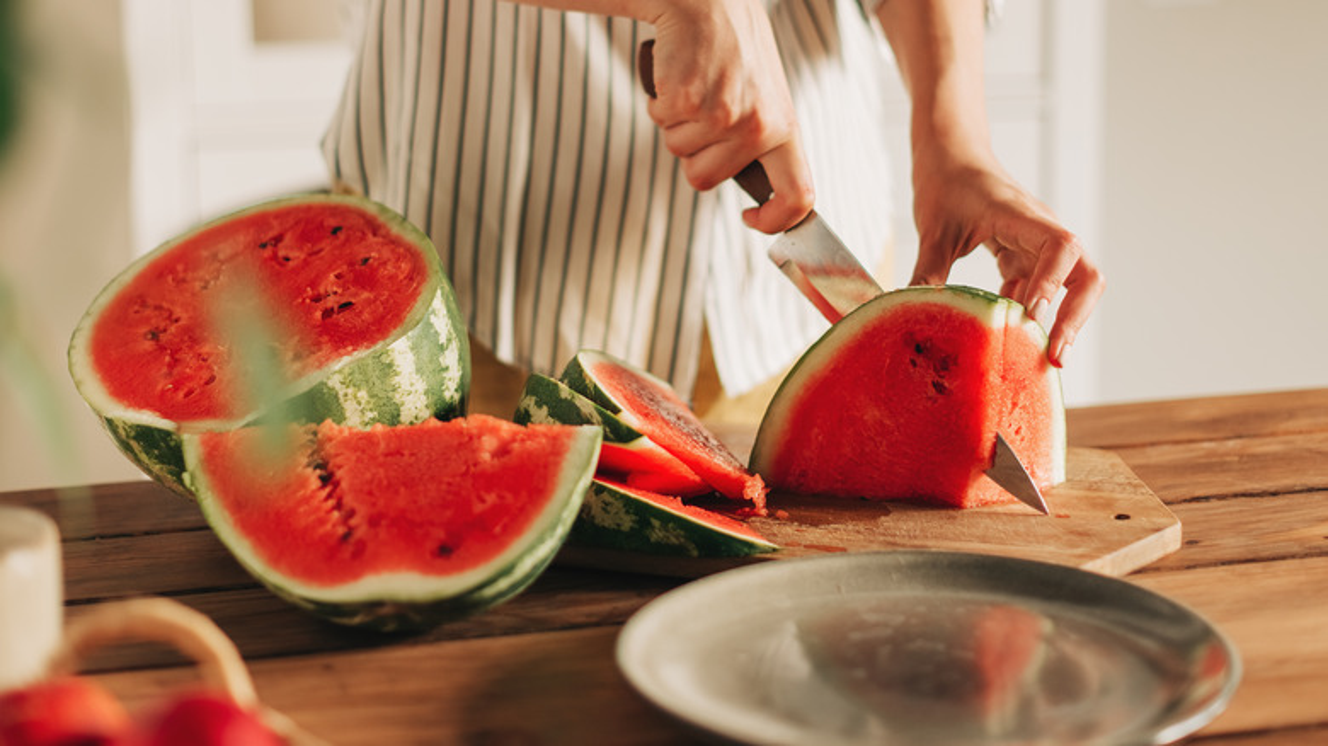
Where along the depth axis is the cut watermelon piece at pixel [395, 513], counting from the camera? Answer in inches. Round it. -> 33 inches
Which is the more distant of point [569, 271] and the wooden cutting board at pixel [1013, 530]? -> point [569, 271]
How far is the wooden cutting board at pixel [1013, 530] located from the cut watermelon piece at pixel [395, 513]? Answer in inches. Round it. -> 13 inches
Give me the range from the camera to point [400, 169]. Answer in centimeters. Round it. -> 137 centimeters
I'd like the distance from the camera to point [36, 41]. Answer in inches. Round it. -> 21 inches
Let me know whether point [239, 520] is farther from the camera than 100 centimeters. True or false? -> false
